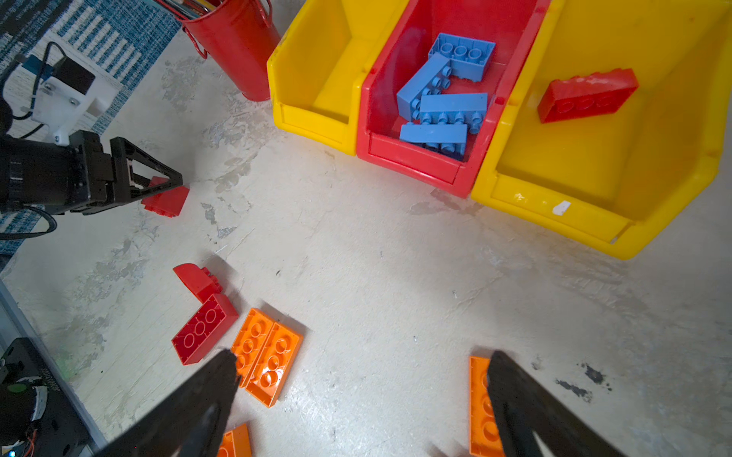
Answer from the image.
Q1. Was the camera aimed too far left to have the plain yellow bin near (601, 178) centred?
A1. yes

Q2. Which way must the camera pan, left or right, for the red container near (504, 23) to leave the frame without ever passing the middle?
A2. left

Q3. If someone wants to set a spoon beside the blue lego near (469, 53) on the side opposite the gripper, which side, left or right, in the camera's view should they use?
A3. right

Q4. Which vertical rule-of-thirds line is the red container near (504, 23) nearer to: right or left?
A4. right

